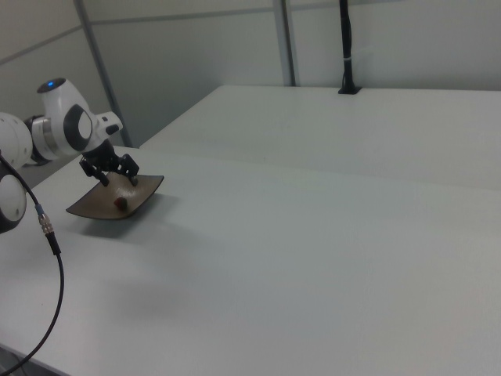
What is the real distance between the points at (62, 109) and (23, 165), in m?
0.240
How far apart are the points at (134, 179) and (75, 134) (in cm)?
27.7
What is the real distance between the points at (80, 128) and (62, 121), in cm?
4.0
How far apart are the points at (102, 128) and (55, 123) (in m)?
0.149
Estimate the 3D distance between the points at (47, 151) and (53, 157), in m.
0.022
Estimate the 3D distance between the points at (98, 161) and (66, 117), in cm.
19.6
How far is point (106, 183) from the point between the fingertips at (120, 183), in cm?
4.3
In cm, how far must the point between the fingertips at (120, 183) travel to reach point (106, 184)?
4.4
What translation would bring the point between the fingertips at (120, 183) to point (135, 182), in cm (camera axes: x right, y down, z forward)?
4.8, -0.2, -2.9
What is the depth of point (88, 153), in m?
1.180
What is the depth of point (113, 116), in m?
1.191
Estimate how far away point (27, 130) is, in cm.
83.6
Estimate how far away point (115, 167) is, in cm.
124.6
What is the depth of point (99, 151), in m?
1.185
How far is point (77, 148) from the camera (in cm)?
104.3
